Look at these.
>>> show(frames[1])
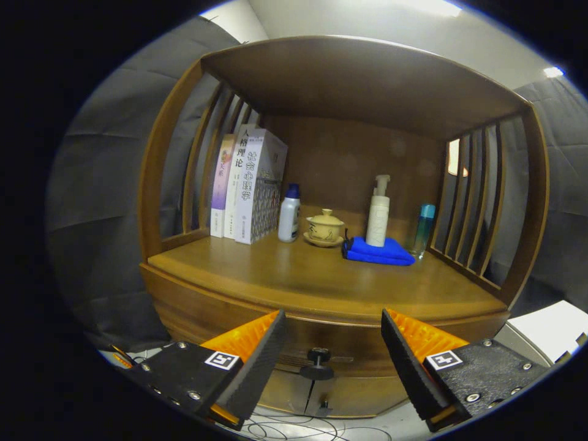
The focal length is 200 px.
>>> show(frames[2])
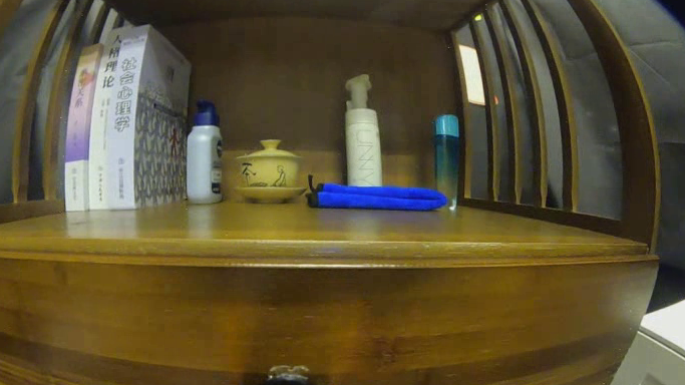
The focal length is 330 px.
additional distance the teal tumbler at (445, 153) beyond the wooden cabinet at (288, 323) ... 29 cm
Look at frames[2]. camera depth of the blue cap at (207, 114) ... 35 cm
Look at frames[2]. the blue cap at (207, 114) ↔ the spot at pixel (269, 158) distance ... 10 cm
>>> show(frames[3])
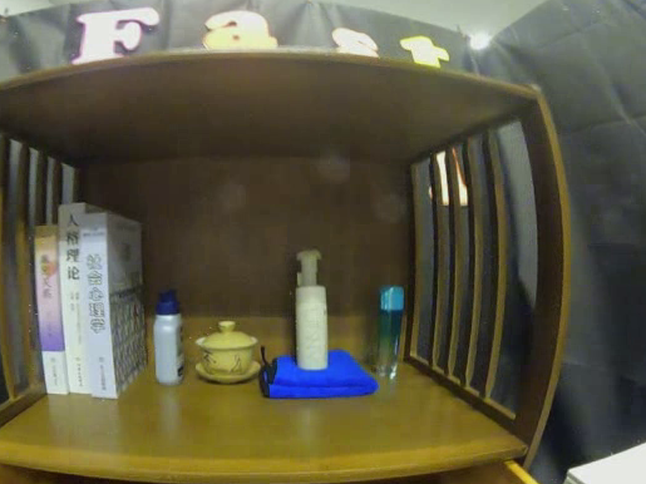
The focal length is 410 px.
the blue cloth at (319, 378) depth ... 47 cm
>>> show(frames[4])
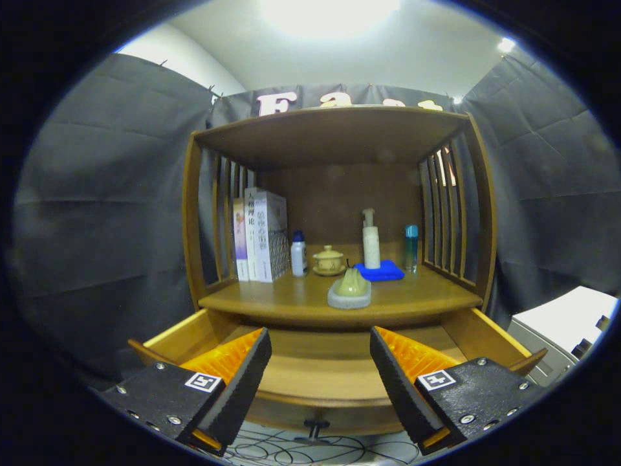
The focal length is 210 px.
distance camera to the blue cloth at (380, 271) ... 47 cm
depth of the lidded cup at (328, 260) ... 53 cm
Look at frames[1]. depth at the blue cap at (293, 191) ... 41 cm
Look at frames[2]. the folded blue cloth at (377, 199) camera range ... 32 cm
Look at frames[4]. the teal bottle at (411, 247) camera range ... 52 cm
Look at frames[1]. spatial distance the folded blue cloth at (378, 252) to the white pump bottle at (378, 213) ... 11 cm
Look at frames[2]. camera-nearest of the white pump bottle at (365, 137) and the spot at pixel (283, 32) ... the white pump bottle at (365, 137)
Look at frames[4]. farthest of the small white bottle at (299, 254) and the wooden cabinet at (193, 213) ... the small white bottle
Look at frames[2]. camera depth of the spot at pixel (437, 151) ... 43 cm
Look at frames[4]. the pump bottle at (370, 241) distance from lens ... 54 cm
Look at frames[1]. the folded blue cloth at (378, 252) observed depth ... 34 cm
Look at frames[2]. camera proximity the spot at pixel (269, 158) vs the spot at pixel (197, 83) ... the spot at pixel (269, 158)
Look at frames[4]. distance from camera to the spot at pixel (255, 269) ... 52 cm
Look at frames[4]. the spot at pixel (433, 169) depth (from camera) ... 48 cm
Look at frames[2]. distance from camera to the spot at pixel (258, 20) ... 47 cm
